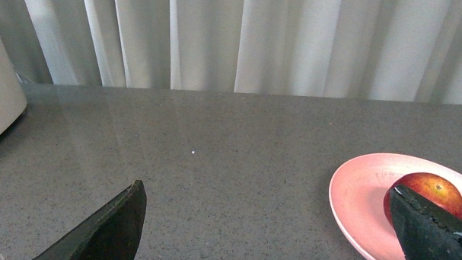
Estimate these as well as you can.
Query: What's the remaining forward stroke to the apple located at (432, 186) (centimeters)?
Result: Around 18.6 cm forward.
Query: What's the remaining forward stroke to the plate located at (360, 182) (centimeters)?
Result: Around 27.4 cm forward.
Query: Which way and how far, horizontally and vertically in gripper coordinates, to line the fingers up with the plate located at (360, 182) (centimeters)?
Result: You'd move 17.6 cm right and 22.5 cm down.
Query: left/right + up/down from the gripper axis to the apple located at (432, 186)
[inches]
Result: Go 8.4 in right and 6.2 in down.
